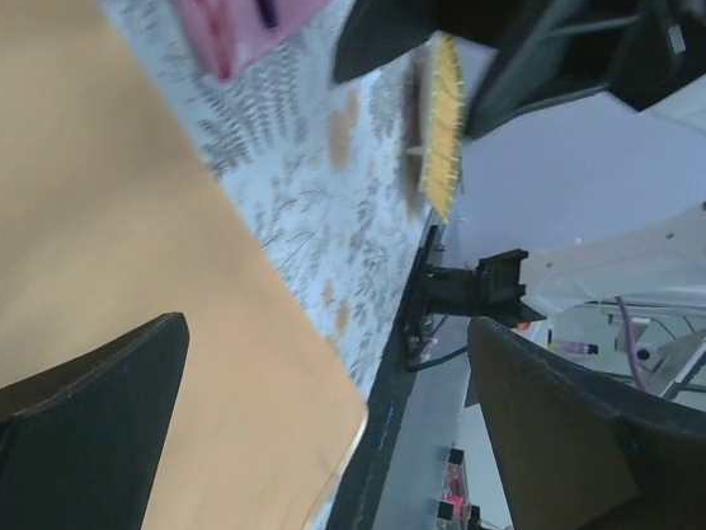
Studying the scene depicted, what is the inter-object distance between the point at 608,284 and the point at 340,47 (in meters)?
0.450

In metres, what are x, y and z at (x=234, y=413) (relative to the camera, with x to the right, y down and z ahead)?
(-0.065, 0.082, 0.271)

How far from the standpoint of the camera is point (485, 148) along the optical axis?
0.818 m

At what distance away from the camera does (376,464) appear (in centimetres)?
51.7

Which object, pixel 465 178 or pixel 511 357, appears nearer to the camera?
pixel 511 357

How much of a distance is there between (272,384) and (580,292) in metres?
0.366

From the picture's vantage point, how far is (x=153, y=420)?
0.391ft

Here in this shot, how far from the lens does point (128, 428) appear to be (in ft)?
0.345

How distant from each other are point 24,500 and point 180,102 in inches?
7.38

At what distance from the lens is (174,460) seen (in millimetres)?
227

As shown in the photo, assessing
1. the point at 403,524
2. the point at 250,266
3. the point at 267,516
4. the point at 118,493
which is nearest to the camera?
the point at 118,493

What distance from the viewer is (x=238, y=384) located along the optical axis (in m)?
0.272

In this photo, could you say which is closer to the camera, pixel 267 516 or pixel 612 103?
pixel 267 516

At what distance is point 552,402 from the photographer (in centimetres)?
9.3

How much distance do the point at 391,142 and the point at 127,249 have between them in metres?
0.359

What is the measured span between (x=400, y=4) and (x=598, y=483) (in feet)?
0.479

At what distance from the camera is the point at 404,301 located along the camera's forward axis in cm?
59.0

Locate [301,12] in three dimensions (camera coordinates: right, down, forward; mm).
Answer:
(-31, -152, 297)

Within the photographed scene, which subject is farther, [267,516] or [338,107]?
[338,107]

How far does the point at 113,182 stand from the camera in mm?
187

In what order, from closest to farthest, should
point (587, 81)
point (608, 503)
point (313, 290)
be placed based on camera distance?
point (608, 503) → point (587, 81) → point (313, 290)

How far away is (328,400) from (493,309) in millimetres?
285

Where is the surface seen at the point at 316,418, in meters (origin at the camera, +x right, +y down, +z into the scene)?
(-0.027, 0.115, 0.372)
